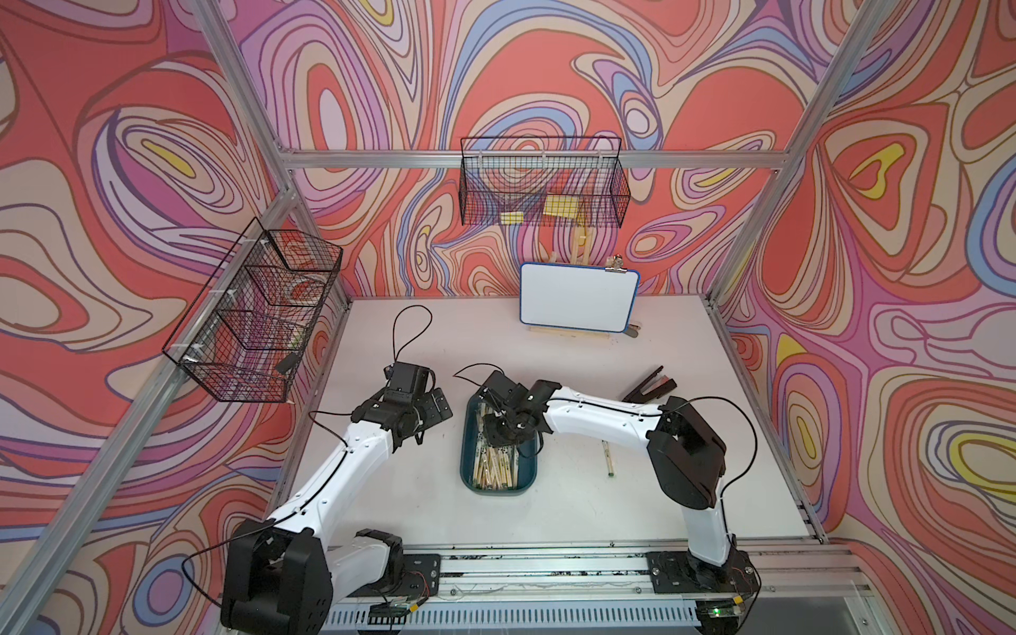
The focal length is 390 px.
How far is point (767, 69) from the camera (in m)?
0.790
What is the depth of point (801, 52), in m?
0.768
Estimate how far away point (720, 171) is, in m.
0.961
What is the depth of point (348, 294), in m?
1.249
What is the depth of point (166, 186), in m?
0.631
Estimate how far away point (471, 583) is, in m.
0.741
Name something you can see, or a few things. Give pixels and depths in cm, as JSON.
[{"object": "wooden whiteboard stand", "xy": [580, 246], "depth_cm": 93.6}, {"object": "small white whiteboard", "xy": [585, 297], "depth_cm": 99.9}]
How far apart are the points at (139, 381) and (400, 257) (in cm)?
67.8
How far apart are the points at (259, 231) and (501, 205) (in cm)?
56.0
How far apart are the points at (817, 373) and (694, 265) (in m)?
0.467
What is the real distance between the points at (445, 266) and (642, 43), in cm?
71.9
